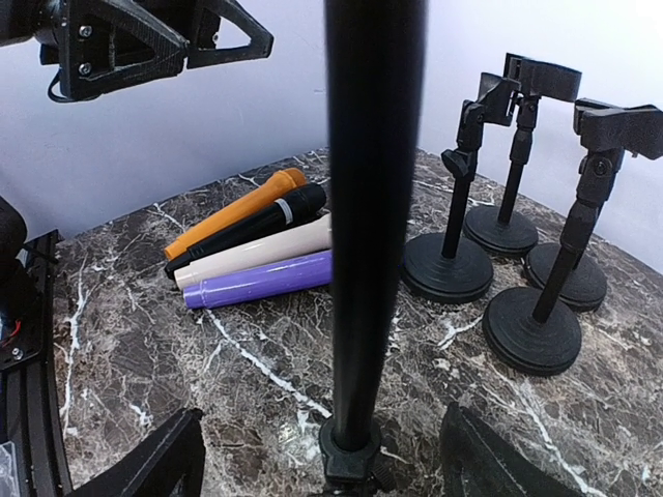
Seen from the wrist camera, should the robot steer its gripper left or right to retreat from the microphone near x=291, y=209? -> Right
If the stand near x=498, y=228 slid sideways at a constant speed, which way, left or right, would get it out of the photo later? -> Left
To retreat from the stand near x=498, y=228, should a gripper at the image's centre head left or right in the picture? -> Left
